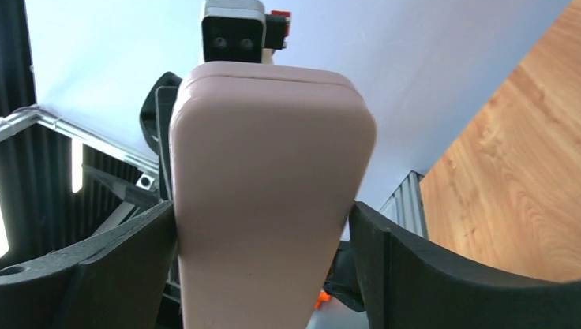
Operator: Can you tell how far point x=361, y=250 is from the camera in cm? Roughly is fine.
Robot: 13
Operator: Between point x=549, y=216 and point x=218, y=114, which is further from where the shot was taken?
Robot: point x=549, y=216
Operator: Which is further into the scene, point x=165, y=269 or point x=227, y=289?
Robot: point x=227, y=289
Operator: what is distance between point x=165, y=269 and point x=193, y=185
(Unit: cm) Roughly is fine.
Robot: 4
